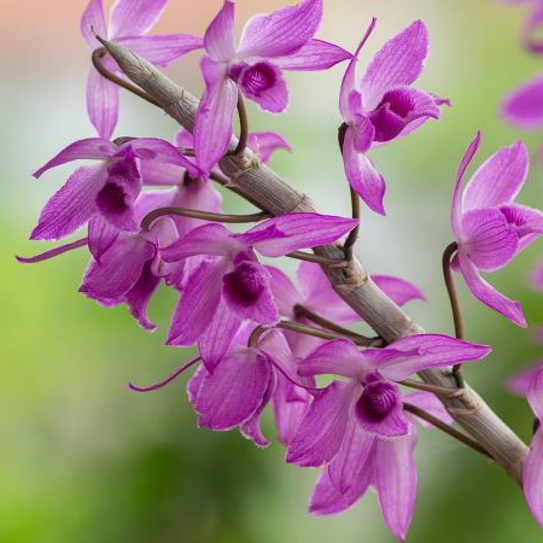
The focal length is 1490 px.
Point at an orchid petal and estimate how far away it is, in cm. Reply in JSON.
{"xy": [396, 64], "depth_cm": 39.0}
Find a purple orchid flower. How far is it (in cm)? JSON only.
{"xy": [367, 392], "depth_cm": 38.5}
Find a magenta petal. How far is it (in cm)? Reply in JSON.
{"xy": [296, 233], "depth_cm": 37.8}
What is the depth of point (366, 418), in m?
0.388
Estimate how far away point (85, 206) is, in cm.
39.6
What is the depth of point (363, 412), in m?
0.389
